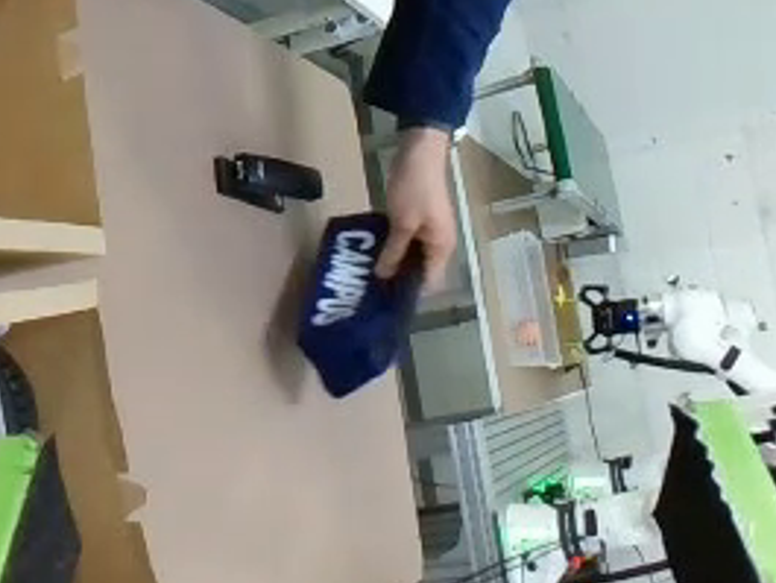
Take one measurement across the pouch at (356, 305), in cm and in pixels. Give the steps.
True size ≈ 10.0 cm
Edges: (302, 292), (407, 318)
Apparent size = √((407 − 302)² + (318 − 292)²) = 108 px
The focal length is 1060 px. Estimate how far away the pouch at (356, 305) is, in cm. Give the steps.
Distance from the camera = focal length × true size / apparent size = 1060 × 10.0 / 108 = 98.1 cm
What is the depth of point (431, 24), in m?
0.939
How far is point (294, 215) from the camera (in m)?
1.037
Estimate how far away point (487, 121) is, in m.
2.251
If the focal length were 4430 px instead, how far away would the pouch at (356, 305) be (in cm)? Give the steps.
Distance from the camera = focal length × true size / apparent size = 4430 × 10.0 / 108 = 410.2 cm
